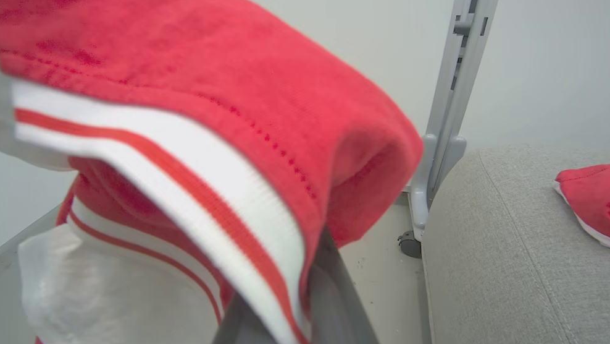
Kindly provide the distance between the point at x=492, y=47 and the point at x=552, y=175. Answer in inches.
~15.3 inches
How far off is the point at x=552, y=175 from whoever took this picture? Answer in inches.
~15.7 inches
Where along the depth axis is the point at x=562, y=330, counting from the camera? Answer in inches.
~9.7 inches
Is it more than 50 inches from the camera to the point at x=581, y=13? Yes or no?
no
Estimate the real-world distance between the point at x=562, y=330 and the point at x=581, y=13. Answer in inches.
~25.7 inches
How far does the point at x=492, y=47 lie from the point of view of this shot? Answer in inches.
~26.3 inches
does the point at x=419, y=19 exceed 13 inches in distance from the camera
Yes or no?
yes
